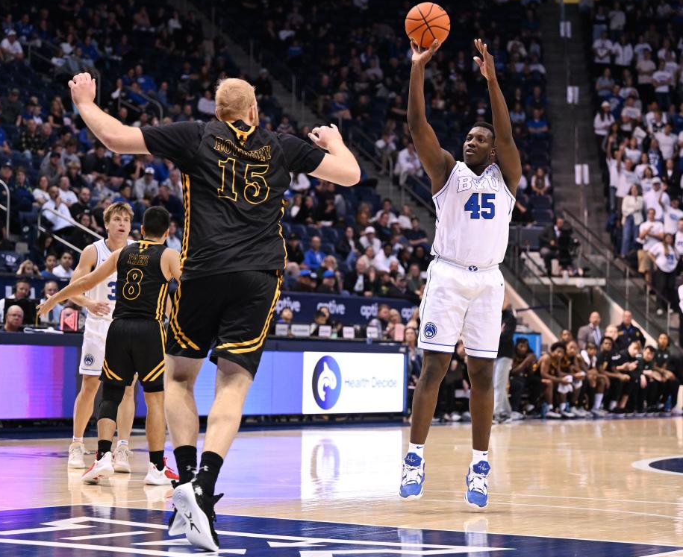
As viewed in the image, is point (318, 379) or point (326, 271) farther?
point (326, 271)

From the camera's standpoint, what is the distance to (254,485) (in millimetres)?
8243

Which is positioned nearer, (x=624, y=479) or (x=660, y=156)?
(x=624, y=479)

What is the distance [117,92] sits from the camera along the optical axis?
72.9ft

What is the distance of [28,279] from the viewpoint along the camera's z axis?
14734 millimetres

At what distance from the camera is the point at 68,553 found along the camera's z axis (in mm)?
4990

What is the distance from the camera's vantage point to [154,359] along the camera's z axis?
8.50m

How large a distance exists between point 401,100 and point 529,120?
321 centimetres

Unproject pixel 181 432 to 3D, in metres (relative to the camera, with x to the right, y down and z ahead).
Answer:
(-0.77, 0.74, 5.55)

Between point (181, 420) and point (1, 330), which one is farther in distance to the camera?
point (1, 330)

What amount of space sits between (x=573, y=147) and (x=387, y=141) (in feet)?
18.0

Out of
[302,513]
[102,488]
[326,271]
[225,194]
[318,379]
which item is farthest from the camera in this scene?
[326,271]

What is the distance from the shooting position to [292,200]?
895 inches

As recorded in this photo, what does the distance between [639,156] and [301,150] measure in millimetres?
22841

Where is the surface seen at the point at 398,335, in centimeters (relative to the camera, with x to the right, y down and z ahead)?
(90, 91, 1849)

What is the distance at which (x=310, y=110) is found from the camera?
2817cm

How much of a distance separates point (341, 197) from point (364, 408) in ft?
24.4

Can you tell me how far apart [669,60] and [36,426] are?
71.8 feet

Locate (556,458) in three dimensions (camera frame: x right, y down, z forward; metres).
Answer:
(2.05, 1.73, 11.11)

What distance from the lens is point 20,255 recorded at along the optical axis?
53.8 feet

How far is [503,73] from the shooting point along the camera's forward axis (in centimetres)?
2997

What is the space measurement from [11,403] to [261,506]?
7.02m

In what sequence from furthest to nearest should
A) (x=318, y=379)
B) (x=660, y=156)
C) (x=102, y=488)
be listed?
1. (x=660, y=156)
2. (x=318, y=379)
3. (x=102, y=488)
